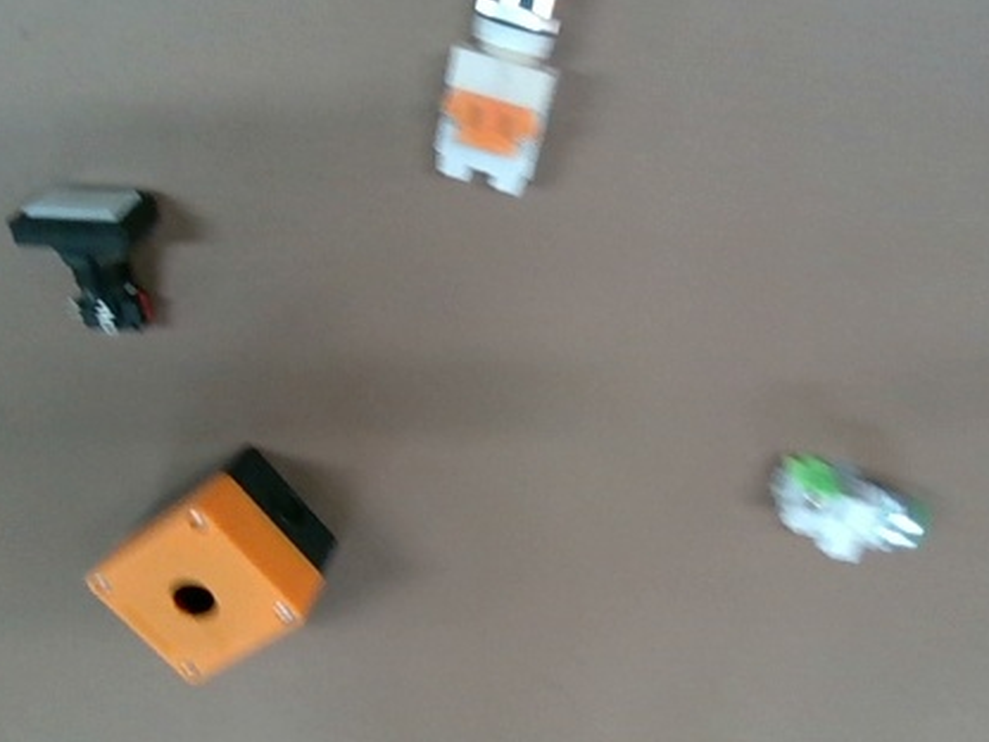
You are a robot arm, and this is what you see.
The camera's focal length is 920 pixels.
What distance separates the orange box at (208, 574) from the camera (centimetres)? Roughly 41.8 cm
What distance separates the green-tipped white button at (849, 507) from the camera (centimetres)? Roughly 40.9 cm
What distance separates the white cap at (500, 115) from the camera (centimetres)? Roughly 34.8 cm
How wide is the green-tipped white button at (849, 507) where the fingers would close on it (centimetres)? Roughly 4.0 cm
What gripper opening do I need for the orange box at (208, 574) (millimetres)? Roughly 99 mm
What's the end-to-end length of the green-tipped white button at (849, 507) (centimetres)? Roughly 7.1 cm
